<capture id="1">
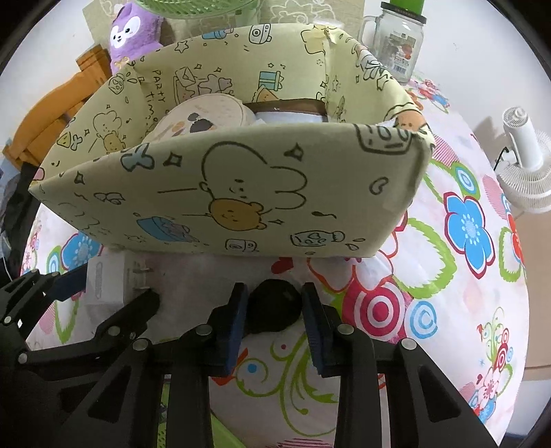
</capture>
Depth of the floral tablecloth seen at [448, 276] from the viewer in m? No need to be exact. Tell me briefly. The depth is 0.12 m.
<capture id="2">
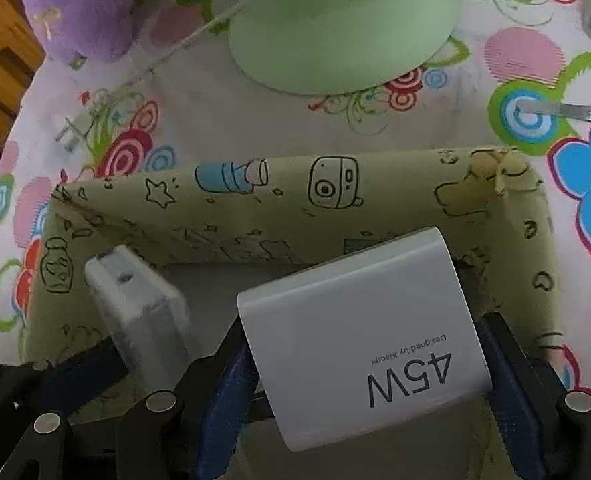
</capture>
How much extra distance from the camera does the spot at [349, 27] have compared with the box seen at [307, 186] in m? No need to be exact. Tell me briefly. Just about 0.11 m.
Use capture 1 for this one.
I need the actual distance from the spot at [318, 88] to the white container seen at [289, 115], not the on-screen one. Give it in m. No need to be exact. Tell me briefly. Close to 0.04 m.
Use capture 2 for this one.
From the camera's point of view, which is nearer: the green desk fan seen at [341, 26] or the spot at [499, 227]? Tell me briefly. Pretty sure it's the spot at [499, 227].
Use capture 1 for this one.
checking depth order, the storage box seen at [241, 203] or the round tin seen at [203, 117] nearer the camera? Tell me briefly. Going with the storage box.
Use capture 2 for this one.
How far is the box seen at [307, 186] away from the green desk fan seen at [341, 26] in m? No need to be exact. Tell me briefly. It's about 0.17 m.
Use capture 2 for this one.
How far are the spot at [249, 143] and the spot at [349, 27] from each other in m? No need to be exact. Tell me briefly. roughly 0.10 m
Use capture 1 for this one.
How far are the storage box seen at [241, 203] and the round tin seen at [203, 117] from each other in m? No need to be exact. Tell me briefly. About 0.10 m, straight-line.
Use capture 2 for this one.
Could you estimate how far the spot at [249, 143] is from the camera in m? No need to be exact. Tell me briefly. Close to 0.26 m.
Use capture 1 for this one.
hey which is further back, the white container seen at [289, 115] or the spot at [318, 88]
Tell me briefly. That's the white container seen at [289, 115].
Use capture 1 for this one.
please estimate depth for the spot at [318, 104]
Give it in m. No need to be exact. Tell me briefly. Roughly 0.17 m.
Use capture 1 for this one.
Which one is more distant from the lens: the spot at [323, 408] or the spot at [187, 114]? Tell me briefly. The spot at [187, 114], by depth.
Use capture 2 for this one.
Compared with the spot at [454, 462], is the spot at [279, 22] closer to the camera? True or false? False
